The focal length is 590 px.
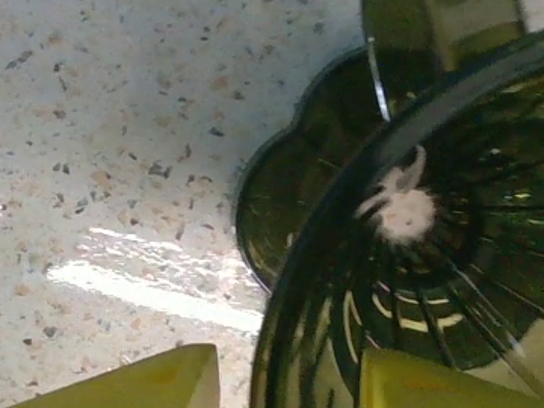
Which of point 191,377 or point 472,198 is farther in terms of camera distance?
point 472,198

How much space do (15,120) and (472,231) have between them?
0.399ft

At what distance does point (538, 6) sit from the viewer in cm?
15.4

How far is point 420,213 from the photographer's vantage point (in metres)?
0.165

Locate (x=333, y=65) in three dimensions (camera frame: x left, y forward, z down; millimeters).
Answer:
(-16, 147, -35)

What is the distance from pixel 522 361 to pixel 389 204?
0.051 meters

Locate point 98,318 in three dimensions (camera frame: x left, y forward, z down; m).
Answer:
(0.047, 0.161, 0.030)

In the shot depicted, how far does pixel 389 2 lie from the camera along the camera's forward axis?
9.1cm

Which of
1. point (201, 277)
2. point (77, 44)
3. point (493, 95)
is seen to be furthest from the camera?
point (201, 277)

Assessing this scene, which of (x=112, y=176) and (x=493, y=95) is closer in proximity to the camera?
(x=493, y=95)

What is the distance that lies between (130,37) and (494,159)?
9.2 centimetres

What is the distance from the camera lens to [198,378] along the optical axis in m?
0.079

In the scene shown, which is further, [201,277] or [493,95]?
[201,277]

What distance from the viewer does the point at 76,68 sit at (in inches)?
5.60

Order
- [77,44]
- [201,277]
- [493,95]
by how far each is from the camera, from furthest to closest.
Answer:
[201,277] → [77,44] → [493,95]

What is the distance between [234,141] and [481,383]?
0.305 feet

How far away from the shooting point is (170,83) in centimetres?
14.6

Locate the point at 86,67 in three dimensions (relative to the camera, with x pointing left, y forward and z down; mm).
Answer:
(45, 142, -34)

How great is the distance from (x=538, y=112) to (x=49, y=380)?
0.459 ft

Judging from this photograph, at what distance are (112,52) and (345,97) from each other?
5.8 centimetres

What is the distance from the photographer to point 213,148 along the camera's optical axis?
0.501 ft

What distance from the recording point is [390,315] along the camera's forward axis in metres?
0.154

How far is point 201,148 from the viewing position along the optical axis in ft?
0.499
